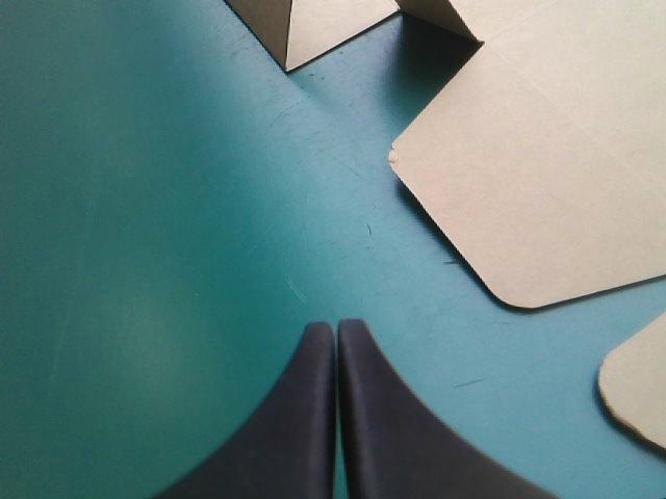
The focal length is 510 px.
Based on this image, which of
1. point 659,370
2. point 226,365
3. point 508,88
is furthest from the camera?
point 508,88

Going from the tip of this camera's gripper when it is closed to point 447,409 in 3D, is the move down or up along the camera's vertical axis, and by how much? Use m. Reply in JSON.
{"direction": "down", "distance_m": 0.051}

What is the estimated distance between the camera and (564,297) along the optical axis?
247 millimetres

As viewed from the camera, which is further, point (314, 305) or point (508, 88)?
point (508, 88)

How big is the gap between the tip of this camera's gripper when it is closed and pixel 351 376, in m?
0.030

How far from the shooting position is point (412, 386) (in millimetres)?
238

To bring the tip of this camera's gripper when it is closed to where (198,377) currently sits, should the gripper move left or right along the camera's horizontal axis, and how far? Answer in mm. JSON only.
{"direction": "left", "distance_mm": 68}

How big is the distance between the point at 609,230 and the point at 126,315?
0.863 feet

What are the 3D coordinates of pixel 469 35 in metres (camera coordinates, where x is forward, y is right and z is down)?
(0.363, 0.099, -0.132)

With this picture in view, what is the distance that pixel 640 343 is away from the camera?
8.97 inches

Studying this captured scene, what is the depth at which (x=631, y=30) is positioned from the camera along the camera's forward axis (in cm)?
33.9

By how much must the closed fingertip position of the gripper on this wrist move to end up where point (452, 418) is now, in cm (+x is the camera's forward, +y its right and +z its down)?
(10.7, 5.2, 5.4)

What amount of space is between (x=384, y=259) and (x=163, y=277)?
130 millimetres

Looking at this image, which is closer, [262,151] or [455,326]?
[455,326]

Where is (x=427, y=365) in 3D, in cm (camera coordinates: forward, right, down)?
(24.2, 4.6, 6.7)

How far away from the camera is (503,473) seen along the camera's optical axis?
0.203 feet

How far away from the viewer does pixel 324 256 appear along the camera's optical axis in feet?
0.944

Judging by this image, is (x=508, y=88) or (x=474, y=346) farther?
(x=508, y=88)

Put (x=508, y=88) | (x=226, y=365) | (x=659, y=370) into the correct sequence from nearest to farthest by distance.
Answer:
(x=659, y=370) → (x=226, y=365) → (x=508, y=88)

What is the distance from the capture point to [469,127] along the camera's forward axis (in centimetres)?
32.0

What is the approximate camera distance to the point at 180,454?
24.3 centimetres

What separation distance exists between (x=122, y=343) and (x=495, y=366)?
0.195m

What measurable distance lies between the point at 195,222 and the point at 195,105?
0.113m

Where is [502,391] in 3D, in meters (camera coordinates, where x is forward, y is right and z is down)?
(0.229, 0.077, 0.074)

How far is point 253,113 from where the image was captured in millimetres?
370

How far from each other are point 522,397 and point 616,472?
4.2cm

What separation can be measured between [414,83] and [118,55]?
26.6 cm
